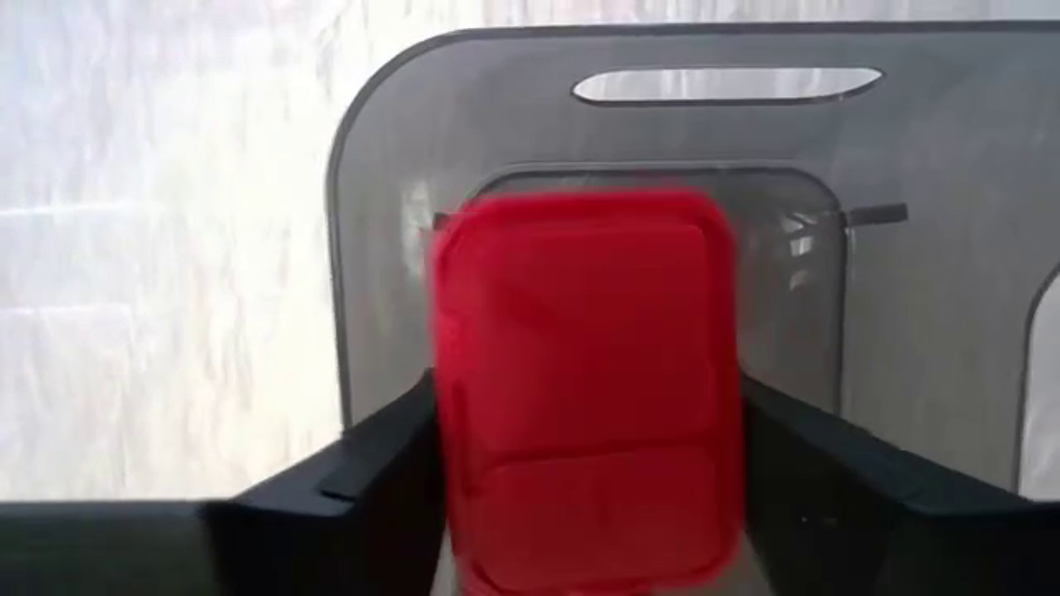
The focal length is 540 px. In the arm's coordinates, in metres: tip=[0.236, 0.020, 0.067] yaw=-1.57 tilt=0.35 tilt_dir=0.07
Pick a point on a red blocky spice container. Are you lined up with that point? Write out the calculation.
Red blocky spice container: at (580, 333)
Spot straight below the gripper: (584, 397)
Gap right in the image: about -0.002 m
Gap up in the image: about 0.014 m
Image right, in the arm's axes = (cos(yaw), sin(yaw)) = (cos(-1.57), sin(-1.57)) = (0.001, -1.000)
Image up, in the arm's axes = (-sin(yaw), cos(yaw)) = (1.000, 0.001)
Move = gap right * image right + gap up * image up = -0.002 * (0.001, -1.000) + 0.014 * (1.000, 0.001) = (0.014, 0.002) m
New position = tip + move = (0.236, 0.020) + (0.014, 0.002) = (0.250, 0.022) m
Distance to move = sqrt(0.014^2 + 0.002^2) = 0.014 m
Lined up (within 0.02 m)? 0.014 < 0.02, so yes
